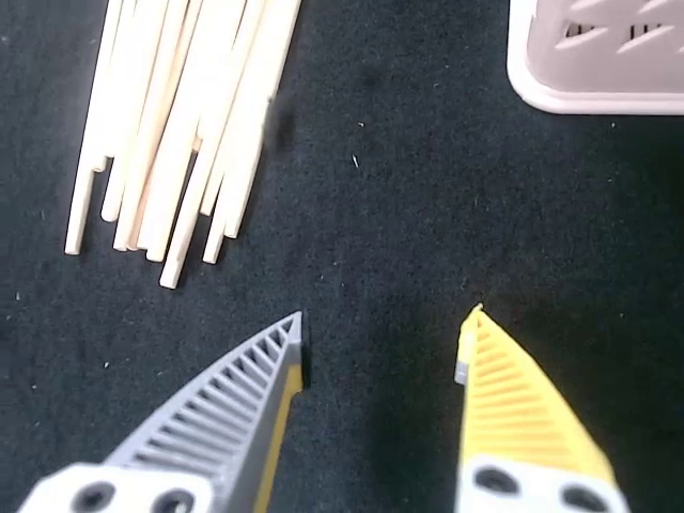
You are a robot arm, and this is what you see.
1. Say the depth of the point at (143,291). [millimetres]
About 176 mm from the camera.
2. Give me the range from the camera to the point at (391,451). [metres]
Maybe 0.145 m.
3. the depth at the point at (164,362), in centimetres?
16.7 cm.
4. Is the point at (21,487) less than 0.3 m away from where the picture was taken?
Yes
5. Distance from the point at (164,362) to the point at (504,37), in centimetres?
Roughly 16.6 cm.
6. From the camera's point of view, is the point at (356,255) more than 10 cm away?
Yes
